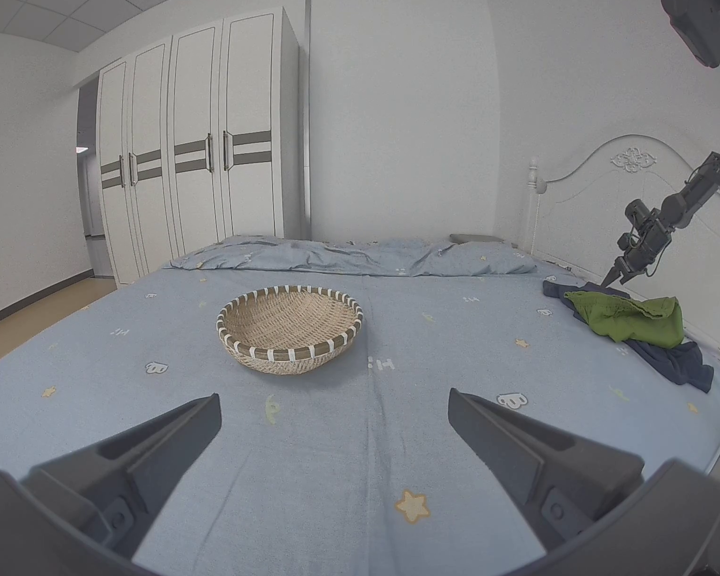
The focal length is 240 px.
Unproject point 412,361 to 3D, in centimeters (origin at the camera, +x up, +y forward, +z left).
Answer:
(-13.4, 43.9, -9.7)

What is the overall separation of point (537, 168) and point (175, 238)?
239.5cm

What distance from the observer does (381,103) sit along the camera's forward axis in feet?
5.161

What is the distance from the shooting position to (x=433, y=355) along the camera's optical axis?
45.7cm

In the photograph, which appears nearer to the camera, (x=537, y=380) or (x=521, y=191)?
(x=537, y=380)

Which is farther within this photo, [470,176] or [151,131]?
[470,176]

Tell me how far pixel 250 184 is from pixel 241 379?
1272 mm

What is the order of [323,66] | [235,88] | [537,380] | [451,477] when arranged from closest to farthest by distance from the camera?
[451,477]
[537,380]
[235,88]
[323,66]

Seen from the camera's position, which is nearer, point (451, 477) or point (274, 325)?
point (451, 477)

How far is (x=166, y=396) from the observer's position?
0.295 m

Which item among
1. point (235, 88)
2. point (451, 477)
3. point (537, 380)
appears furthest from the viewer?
point (235, 88)

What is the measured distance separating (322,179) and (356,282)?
4.199 feet

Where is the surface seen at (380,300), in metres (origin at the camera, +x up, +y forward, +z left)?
(-0.035, 0.690, -0.059)

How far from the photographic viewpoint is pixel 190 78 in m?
0.986

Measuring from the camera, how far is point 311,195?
5.925 ft

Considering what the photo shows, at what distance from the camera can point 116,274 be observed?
1.437m

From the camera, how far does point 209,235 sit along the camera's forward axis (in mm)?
1376

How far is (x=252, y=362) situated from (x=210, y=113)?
5.153 feet

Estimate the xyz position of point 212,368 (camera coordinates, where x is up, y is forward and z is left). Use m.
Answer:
(-0.145, 0.374, 0.256)

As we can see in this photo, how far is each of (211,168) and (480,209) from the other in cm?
200.6

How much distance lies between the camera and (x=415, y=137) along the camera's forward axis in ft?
5.485

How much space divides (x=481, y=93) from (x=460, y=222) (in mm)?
1089

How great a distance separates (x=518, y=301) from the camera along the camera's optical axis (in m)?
0.699
